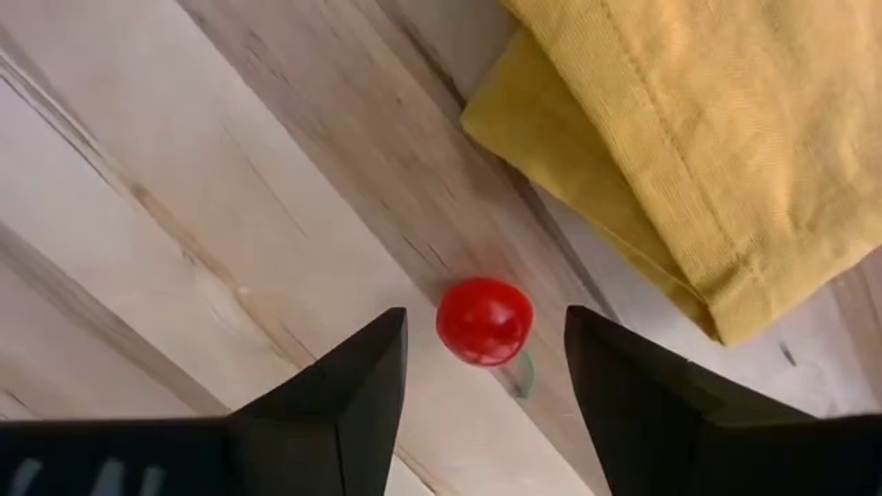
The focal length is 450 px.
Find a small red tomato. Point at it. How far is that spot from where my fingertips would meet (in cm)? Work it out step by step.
Where the fingertips would meet: at (493, 324), depth ≈ 10.9 cm
Small red tomato: at (485, 310), depth ≈ 11.6 cm
Ahead = object depth - fingertip depth = 11.6 - 10.9 = 0.7 cm
Right of the fingertips ≈ -0.1 cm
Down from the fingertips ≈ -0.2 cm
Straight-line distance = √(ahead² + right² + down²) = √(0.7² + (-0.1)² + (-0.2)²) = 0.7 cm
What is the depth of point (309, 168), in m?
0.120
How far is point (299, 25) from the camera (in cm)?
10.4
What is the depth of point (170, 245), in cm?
13.1
